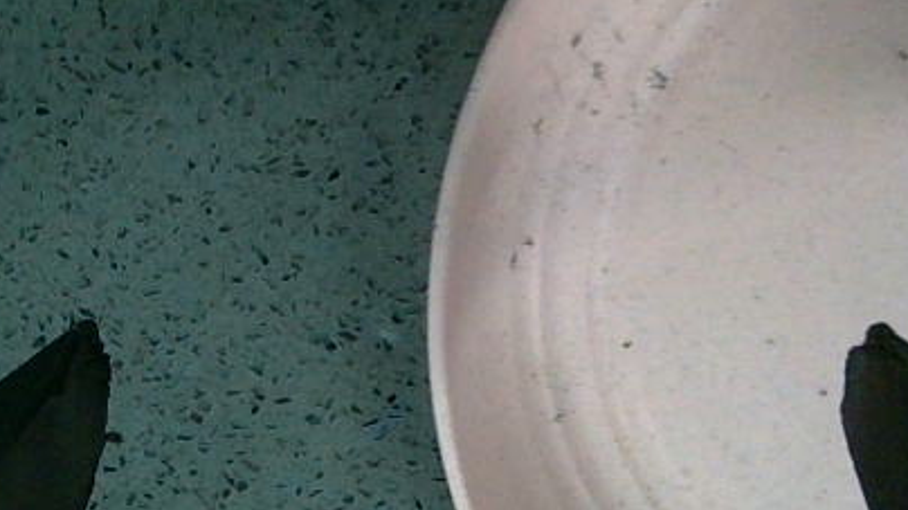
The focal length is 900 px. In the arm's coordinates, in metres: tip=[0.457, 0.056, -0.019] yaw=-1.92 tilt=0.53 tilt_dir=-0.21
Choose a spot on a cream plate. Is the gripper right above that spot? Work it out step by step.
Cream plate: at (792, 99)
Going straight down, the gripper lands at: (467, 299)
Offset right in the image ≈ 0.061 m
Offset up in the image ≈ 0.036 m
Image right, in the arm's axes = (cos(yaw), sin(yaw)) = (cos(-1.92), sin(-1.92)) = (-0.342, -0.940)
Image up, in the arm's axes = (-sin(yaw), cos(yaw)) = (0.940, -0.342)
Move = offset right * image right + offset up * image up = 0.061 * (-0.342, -0.940) + 0.036 * (0.940, -0.342) = (0.013, -0.070) m
New position = tip + move = (0.457, 0.056) + (0.013, -0.070) = (0.470, -0.014) m
Distance to move = sqrt(0.013^2 + (-0.070)^2) = 0.071 m
Lined up (within 0.02 m)? 0.071 >= 0.02, so no
